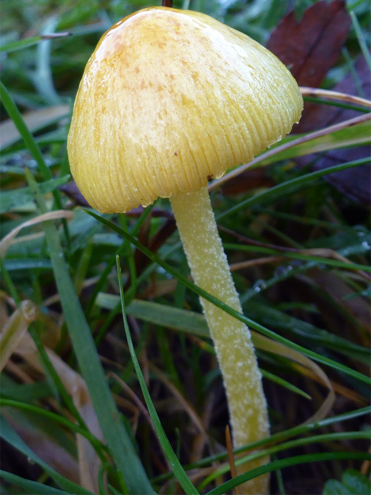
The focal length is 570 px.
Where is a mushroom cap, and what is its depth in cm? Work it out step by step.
Pixel: (174, 107)
Opposite edges: (69, 157), (277, 58)
Span in the image = √((277 - 69)² + (157 - 58)²) = 230 px
Real span ≈ 2.6 cm
Distance from the camera = focal length · real span / span in the image = 570 · 2.6 / 230 = 6.4 cm
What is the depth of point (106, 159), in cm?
6.5
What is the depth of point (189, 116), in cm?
6.2
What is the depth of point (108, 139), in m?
0.065
